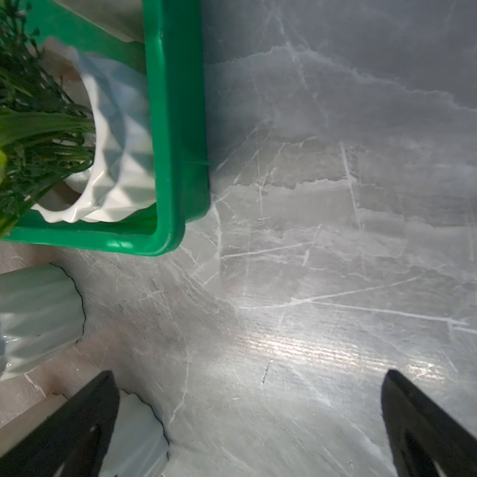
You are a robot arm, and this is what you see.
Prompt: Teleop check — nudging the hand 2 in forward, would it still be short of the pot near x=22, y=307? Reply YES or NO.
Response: YES

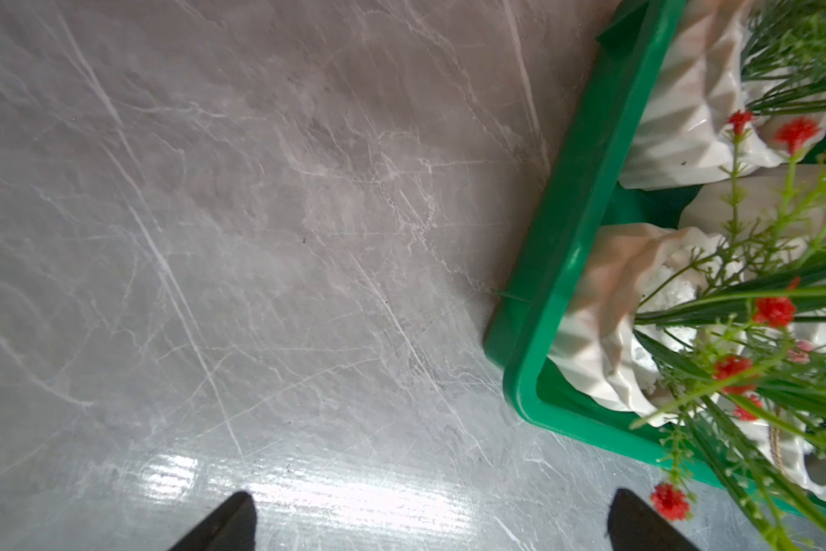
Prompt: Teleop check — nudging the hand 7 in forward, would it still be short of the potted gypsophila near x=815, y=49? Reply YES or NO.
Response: NO

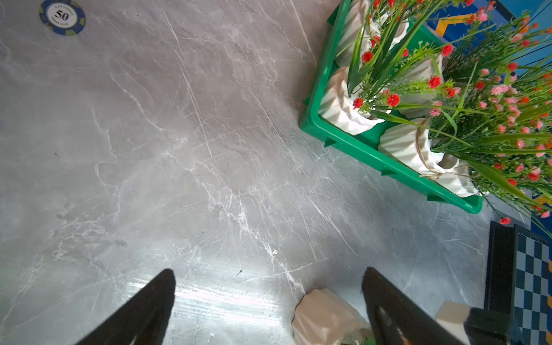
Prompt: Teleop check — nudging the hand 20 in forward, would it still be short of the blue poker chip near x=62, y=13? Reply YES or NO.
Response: NO

